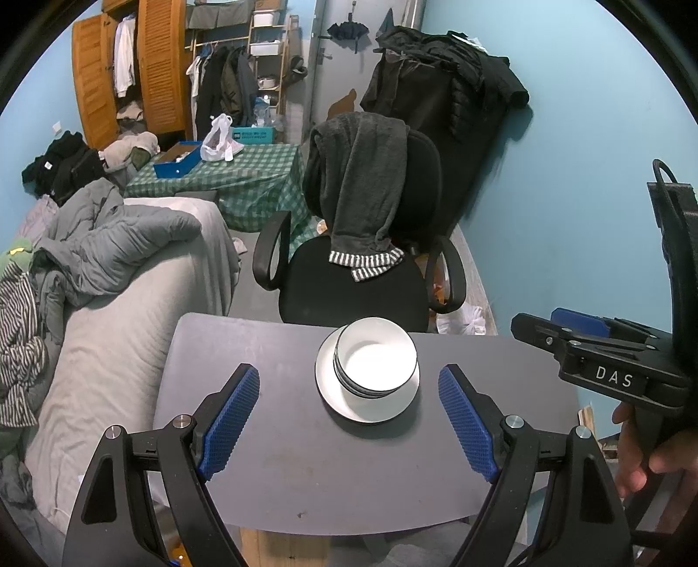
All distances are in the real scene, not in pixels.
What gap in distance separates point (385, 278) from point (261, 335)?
0.516 m

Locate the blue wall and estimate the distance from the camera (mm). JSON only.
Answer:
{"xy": [567, 219], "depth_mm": 553}

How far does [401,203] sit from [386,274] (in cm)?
24.8

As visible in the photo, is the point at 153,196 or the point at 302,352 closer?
the point at 302,352

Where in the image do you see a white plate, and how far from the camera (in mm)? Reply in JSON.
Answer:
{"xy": [343, 403], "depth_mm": 380}

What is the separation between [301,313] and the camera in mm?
767

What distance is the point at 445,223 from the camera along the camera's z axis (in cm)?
121.9

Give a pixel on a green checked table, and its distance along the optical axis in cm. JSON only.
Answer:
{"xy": [244, 179], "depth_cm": 131.8}

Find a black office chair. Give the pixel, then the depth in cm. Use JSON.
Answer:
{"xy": [349, 301], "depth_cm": 81.6}

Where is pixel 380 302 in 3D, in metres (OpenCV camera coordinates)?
(0.105, 0.025, 0.829)

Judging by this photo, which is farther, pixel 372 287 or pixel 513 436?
pixel 372 287

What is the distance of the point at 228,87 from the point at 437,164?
163.9 cm

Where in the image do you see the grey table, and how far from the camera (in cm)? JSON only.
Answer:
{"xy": [283, 458], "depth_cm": 35.8}

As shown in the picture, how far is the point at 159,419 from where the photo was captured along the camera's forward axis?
13.44 inches

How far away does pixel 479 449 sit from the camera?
0.072 metres

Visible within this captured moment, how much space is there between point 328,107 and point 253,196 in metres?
1.689

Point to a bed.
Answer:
[108,348]

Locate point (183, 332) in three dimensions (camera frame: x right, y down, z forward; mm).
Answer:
(-313, 74, 444)

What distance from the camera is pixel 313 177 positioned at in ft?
2.543

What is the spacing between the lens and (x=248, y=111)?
1.490 metres

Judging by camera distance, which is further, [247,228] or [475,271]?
[247,228]

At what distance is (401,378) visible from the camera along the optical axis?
338 mm

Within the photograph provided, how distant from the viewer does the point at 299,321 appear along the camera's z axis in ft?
2.476
